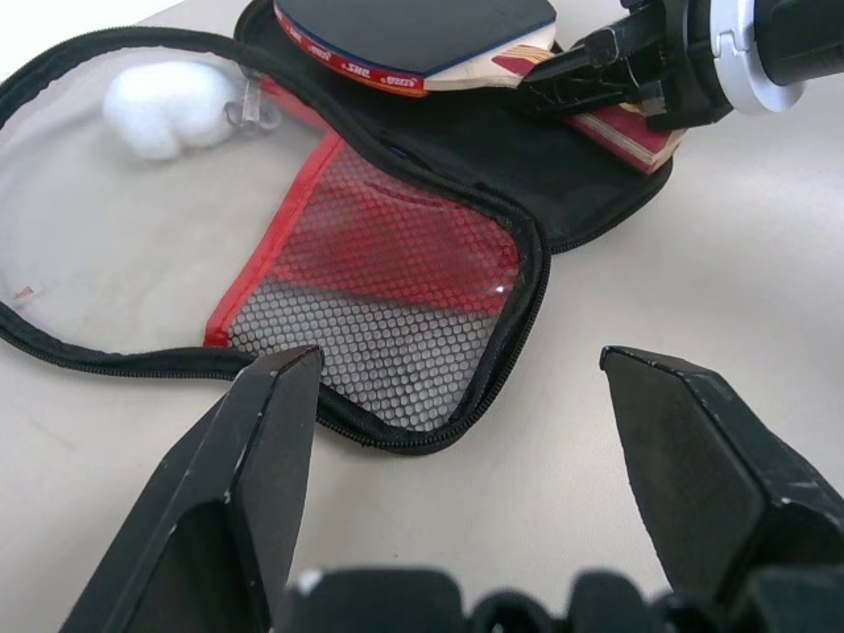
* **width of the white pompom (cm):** 5.9
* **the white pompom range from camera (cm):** 25.8
